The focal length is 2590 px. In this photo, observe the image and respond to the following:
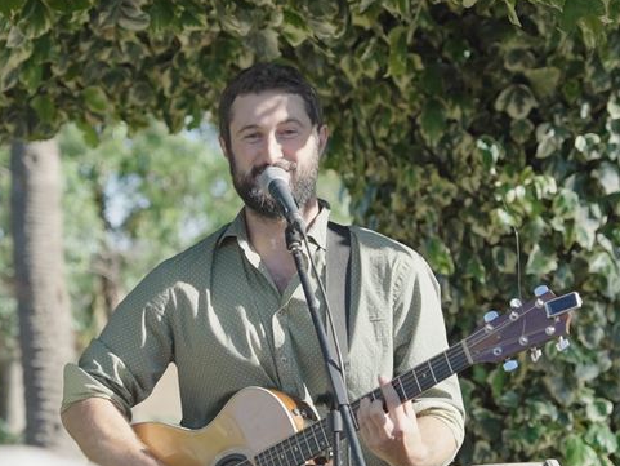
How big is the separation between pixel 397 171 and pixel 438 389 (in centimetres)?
267

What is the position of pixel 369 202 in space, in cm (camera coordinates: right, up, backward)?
(22, 11, -963)

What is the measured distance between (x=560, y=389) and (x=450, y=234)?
0.75 m

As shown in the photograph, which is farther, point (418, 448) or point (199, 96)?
point (199, 96)

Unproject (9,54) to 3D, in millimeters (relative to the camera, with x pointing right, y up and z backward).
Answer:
(-1012, 600, -8725)

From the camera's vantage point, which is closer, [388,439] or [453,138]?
[388,439]

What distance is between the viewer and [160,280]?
7.18m

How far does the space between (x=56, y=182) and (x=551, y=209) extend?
9646 mm

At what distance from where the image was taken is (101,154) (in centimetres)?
3506

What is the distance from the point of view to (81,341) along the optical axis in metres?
36.5

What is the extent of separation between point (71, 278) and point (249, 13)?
84.5ft

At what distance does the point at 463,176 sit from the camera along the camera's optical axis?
29.5 ft

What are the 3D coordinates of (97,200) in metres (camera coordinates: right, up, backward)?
(-3.01, 0.46, -36.66)

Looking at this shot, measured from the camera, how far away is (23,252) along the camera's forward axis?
58.0 ft

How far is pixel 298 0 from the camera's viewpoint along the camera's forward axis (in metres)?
8.35

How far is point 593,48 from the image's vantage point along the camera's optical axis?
27.4ft

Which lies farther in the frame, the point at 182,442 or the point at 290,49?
the point at 290,49

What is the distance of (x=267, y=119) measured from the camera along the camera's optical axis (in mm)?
7094

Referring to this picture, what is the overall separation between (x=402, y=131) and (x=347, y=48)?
1.22ft

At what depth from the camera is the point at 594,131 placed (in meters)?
8.66

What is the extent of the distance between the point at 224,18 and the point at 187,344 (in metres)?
1.65
